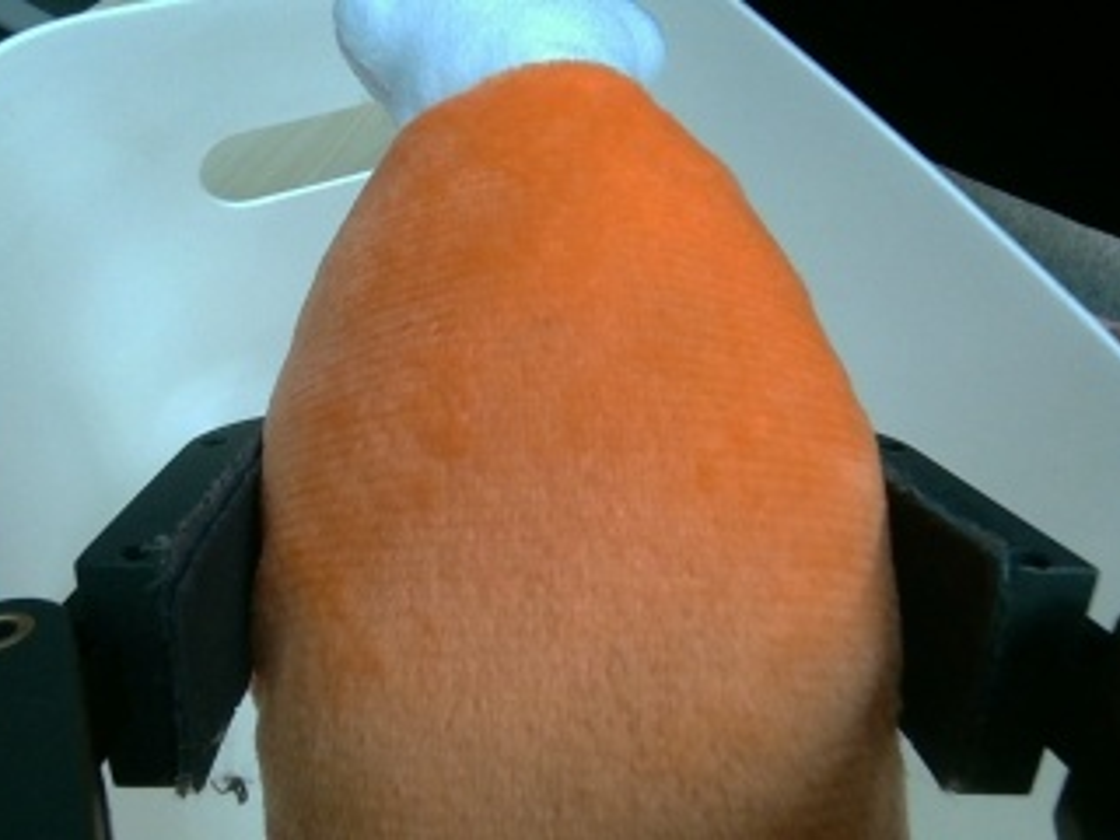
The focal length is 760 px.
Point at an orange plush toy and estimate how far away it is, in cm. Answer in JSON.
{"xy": [572, 491], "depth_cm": 6.5}
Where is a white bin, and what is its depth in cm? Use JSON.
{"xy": [85, 246], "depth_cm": 19.1}
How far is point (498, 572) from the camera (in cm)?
6.4
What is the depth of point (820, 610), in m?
0.07
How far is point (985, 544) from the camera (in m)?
0.07
